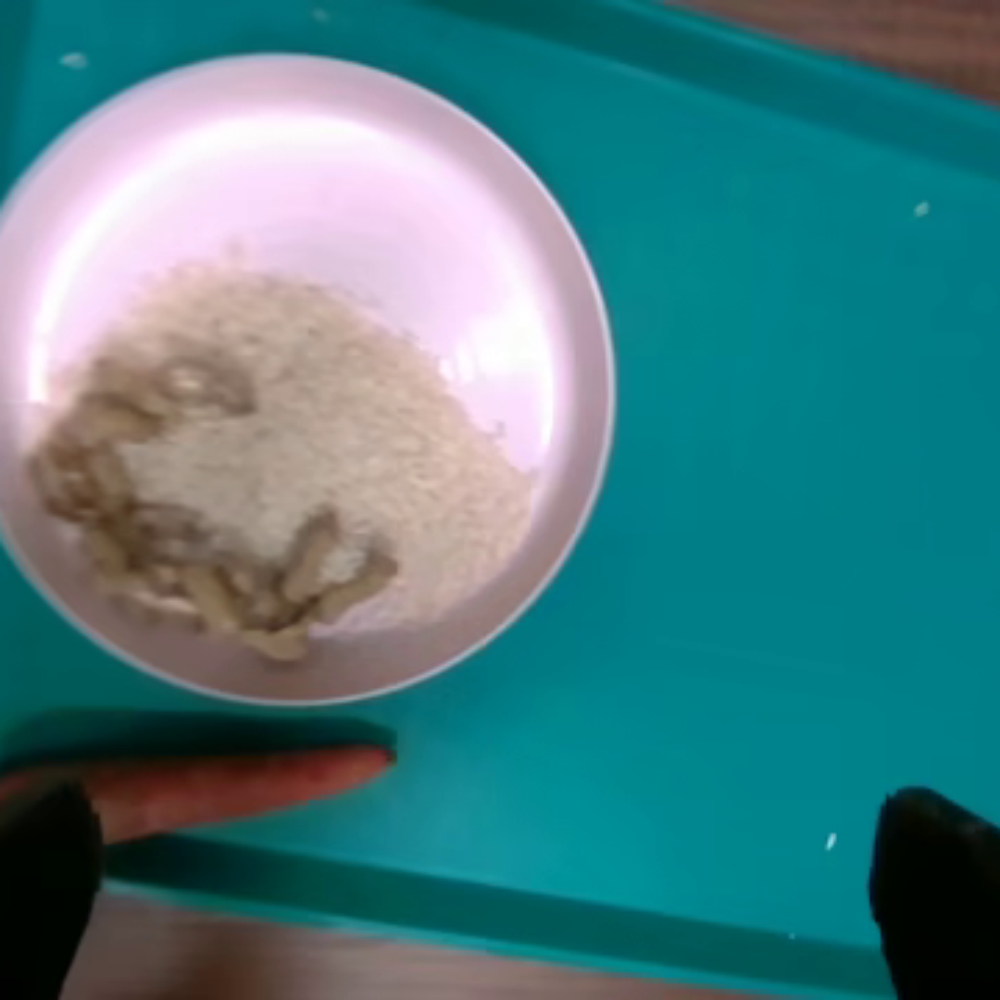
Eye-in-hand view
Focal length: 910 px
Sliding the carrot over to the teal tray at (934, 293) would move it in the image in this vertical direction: up.
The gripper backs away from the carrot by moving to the right.
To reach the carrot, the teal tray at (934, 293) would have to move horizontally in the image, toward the left.
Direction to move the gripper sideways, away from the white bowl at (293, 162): right.
